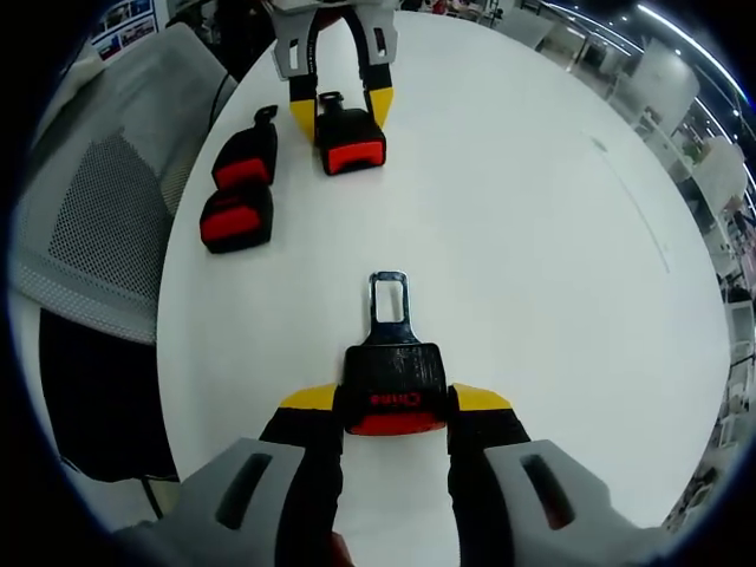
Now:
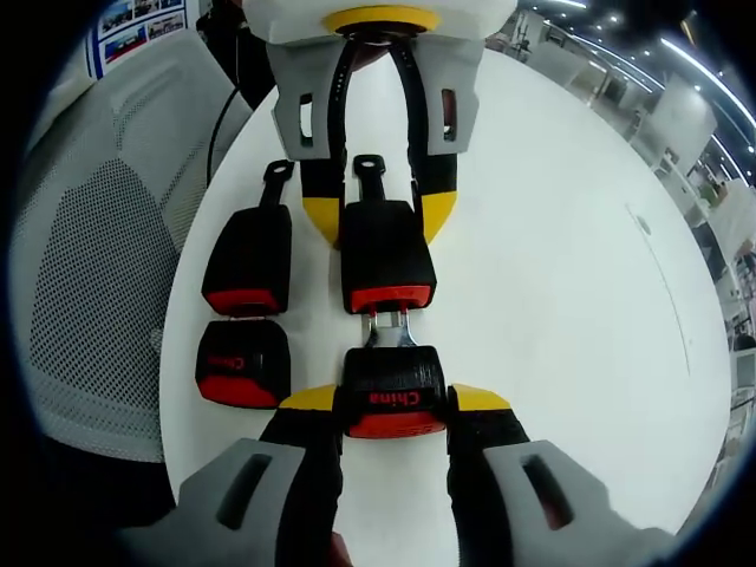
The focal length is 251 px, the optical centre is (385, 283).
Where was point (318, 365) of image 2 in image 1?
[295, 208]
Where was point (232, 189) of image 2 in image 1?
[227, 130]
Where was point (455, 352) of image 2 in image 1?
[401, 192]
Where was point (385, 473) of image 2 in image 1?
[349, 280]
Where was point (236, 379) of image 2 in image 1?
[234, 208]
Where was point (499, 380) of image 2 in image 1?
[442, 211]
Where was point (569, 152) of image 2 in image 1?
[518, 84]
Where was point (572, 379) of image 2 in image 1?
[520, 222]
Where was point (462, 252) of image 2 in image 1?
[405, 138]
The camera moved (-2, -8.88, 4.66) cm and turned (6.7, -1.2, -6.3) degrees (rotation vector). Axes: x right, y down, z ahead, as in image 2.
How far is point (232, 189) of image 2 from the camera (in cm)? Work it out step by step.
Same point in image 1: (227, 130)
Lens distortion: too large to triangulate
Depth ≈ 19.7 cm
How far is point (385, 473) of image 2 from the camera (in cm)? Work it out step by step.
Same point in image 1: (349, 280)
Lens distortion: too large to triangulate
Depth ≈ 10.7 cm
